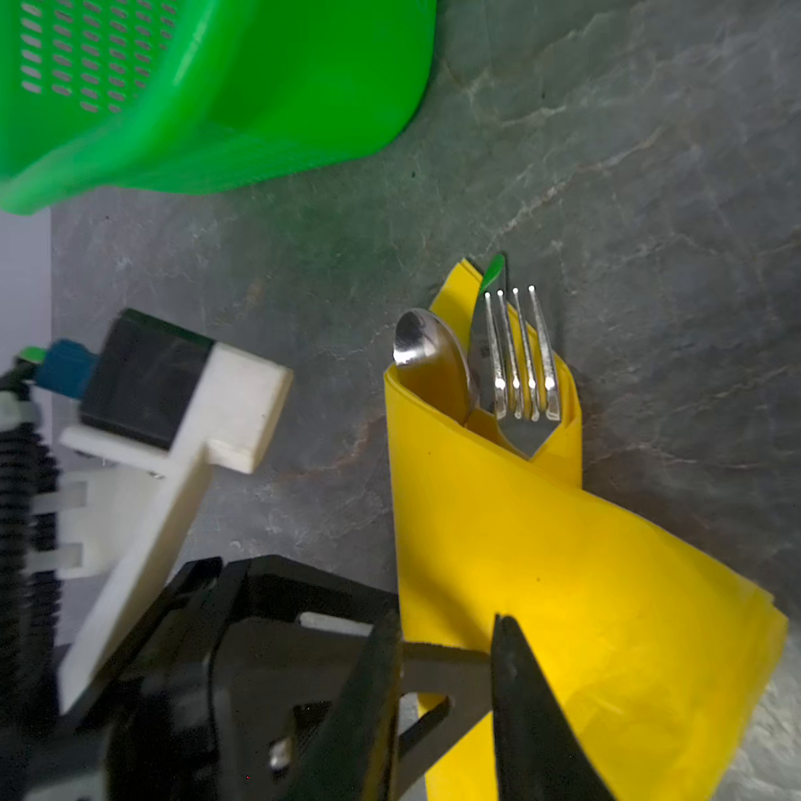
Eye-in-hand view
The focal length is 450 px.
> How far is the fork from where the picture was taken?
15.4 cm.
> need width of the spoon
2.4 cm.
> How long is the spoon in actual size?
3.8 cm.
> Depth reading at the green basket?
10.5 cm.
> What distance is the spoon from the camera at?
16.3 cm.
